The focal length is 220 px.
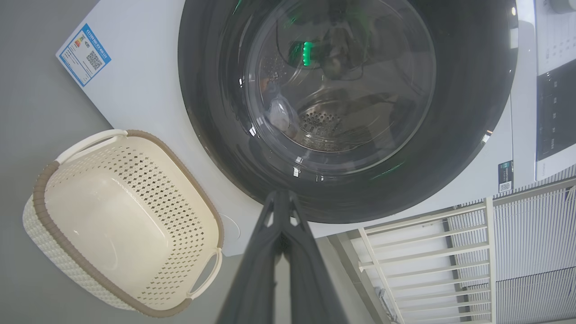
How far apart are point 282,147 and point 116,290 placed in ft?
1.152

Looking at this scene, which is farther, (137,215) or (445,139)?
(137,215)

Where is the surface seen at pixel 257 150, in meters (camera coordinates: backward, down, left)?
(-0.423, -0.043, 0.060)

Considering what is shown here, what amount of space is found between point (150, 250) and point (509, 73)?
0.686 m

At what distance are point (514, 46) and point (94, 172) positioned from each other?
0.720 m

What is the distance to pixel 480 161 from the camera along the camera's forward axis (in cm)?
37.3

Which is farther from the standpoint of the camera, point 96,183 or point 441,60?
point 96,183

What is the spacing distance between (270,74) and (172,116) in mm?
222

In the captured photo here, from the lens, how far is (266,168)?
1.405ft

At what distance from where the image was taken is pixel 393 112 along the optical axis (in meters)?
0.371

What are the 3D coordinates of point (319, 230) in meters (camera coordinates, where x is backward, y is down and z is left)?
(-0.498, 0.134, -0.071)

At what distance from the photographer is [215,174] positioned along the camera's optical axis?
0.494 m

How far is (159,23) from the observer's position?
36.5 centimetres

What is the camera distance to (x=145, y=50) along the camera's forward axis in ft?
1.284

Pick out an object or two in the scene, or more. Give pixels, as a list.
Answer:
- white railing (428,252)

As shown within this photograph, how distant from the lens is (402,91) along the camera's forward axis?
35.1 cm

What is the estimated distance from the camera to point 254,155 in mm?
422
